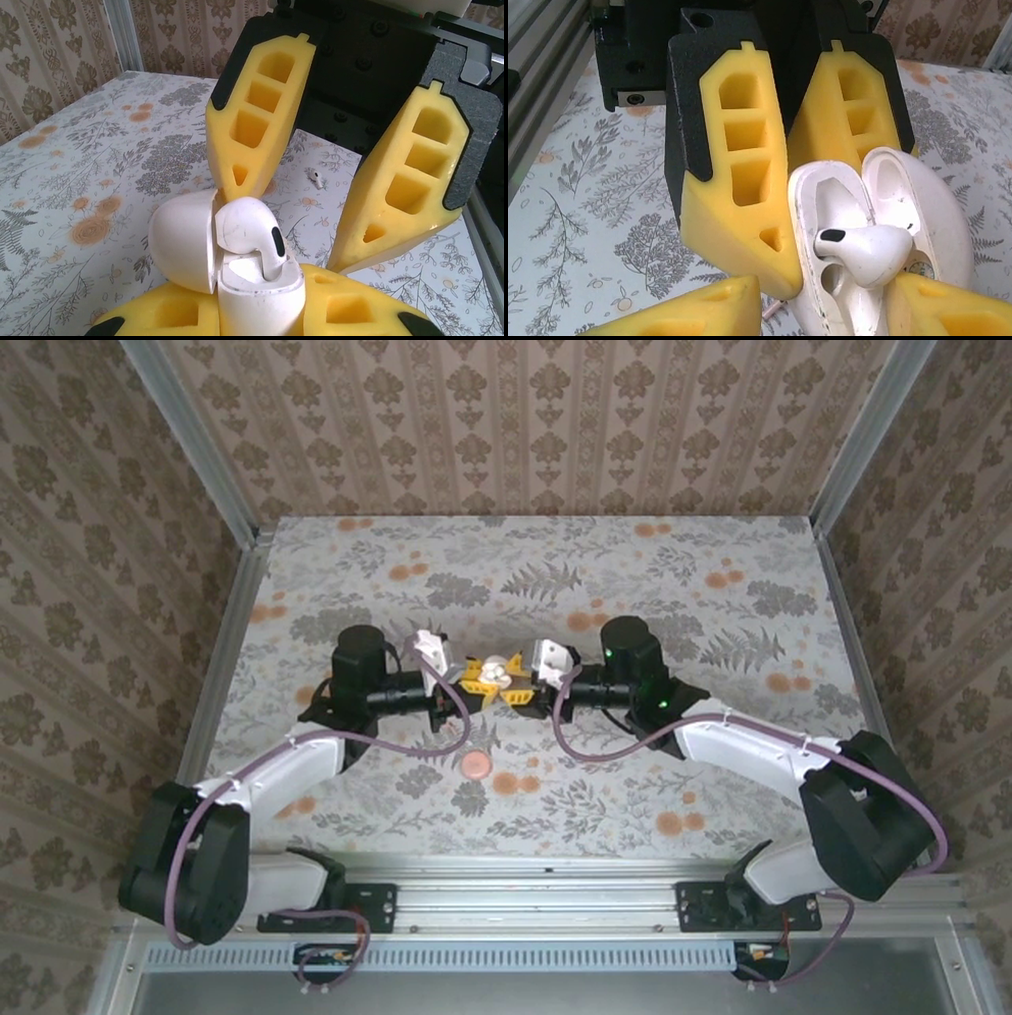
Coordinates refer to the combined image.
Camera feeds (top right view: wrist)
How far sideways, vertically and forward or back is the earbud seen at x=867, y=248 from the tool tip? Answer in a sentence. It needs 0.9 centimetres to the right, 1.5 centimetres up and 0.2 centimetres back.
